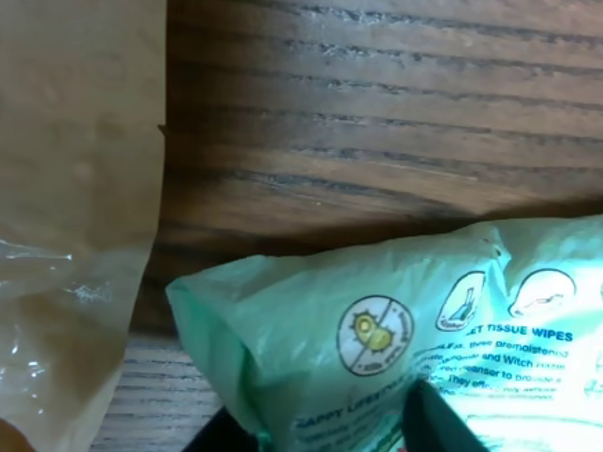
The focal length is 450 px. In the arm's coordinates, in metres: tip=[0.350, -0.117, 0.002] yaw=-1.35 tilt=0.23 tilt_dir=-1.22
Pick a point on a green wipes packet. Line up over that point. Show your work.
Green wipes packet: at (548, 314)
Spot straight below the gripper: (331, 402)
Gap right in the image: about 0.040 m
Gap up in the image: about 0.023 m
Image right, in the arm's axes = (cos(yaw), sin(yaw)) = (cos(-1.35), sin(-1.35)) = (0.219, -0.976)
Image up, in the arm's axes = (-sin(yaw), cos(yaw)) = (0.976, 0.219)
Move = gap right * image right + gap up * image up = 0.040 * (0.219, -0.976) + 0.023 * (0.976, 0.219) = (0.031, -0.034) m
Target = tip + move = (0.350, -0.117) + (0.031, -0.034) = (0.381, -0.151) m
Length of the move = sqrt(0.031^2 + (-0.034)^2) = 0.046 m
Lined up to begin with (within 0.02 m)? 0.046 >= 0.02, so no
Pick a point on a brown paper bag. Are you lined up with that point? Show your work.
Brown paper bag: at (28, 83)
Spot straight below the gripper: (331, 402)
Gap right in the image: about -0.042 m
Gap up in the image: about 0.065 m
Image right, in the arm's axes = (cos(yaw), sin(yaw)) = (cos(-1.35), sin(-1.35)) = (0.219, -0.976)
Image up, in the arm's axes = (-sin(yaw), cos(yaw)) = (0.976, 0.219)
Move = gap right * image right + gap up * image up = -0.042 * (0.219, -0.976) + 0.065 * (0.976, 0.219) = (0.054, 0.055) m
Target = tip + move = (0.350, -0.117) + (0.054, 0.055) = (0.404, -0.062) m
Length of the move = sqrt(0.054^2 + 0.055^2) = 0.077 m
Lined up (within 0.02 m)? 0.077 >= 0.02, so no
